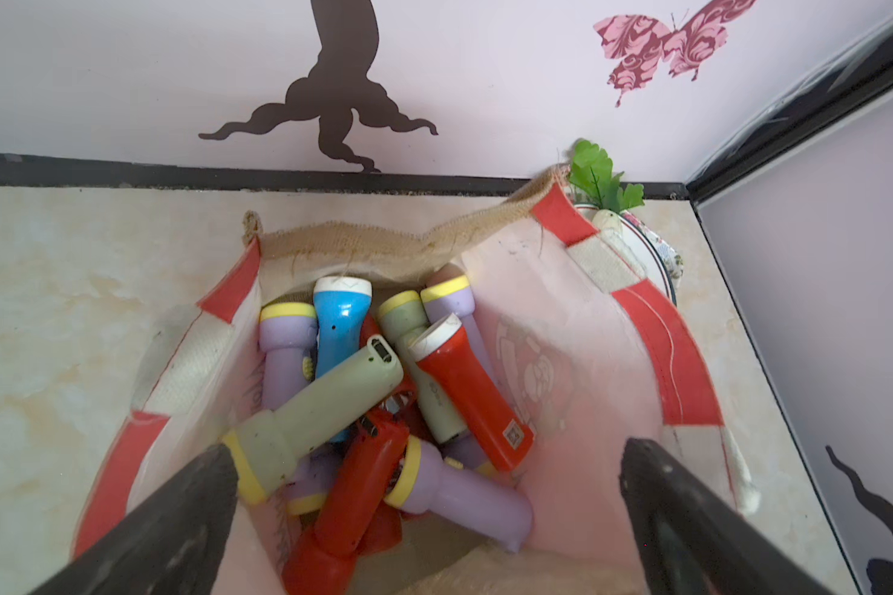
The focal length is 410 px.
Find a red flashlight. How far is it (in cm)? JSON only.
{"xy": [442, 352], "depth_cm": 31.8}
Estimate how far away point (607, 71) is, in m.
0.457
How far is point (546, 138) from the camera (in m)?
0.535
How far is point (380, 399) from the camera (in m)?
0.300
